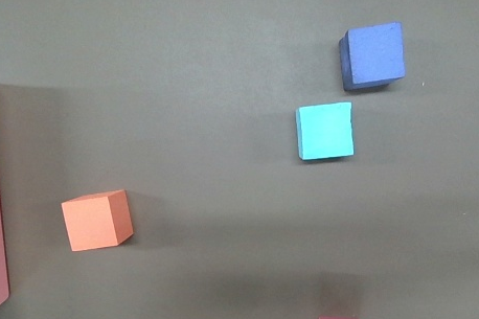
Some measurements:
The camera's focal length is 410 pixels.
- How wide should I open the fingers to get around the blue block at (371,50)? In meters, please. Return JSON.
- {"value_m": 0.069}
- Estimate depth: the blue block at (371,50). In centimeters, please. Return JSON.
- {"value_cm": 44.4}
